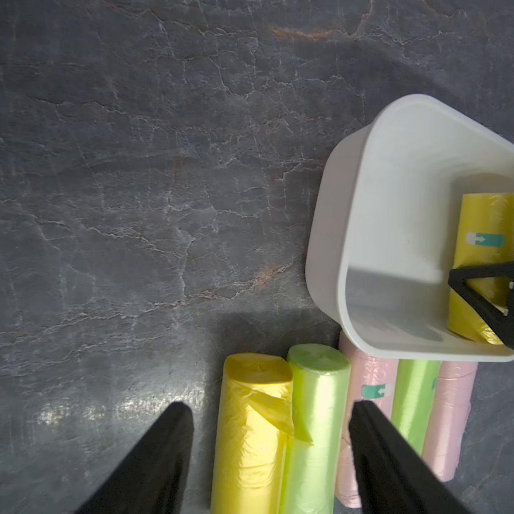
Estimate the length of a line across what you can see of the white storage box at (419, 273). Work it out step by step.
True size ≈ 16.5 cm
Endpoints: (392, 358), (470, 119)
Apparent size = √((470 − 392)² + (358 − 119)²) = 251 px
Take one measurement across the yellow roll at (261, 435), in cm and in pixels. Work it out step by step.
True size ≈ 4.9 cm
Endpoints: (217, 432), (289, 438)
Apparent size = √((289 − 217)² + (438 − 432)²) = 72 px
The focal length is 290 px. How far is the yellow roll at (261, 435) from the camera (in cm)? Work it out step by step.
Distance = focal length × true size / apparent size = 290 × 4.9 / 72 = 19.7 cm
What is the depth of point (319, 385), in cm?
20.7
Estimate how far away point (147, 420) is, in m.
0.20
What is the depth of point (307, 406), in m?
0.21
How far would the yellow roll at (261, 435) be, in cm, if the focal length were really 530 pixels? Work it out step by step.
Distance = focal length × true size / apparent size = 530 × 4.9 / 72 = 36.1 cm
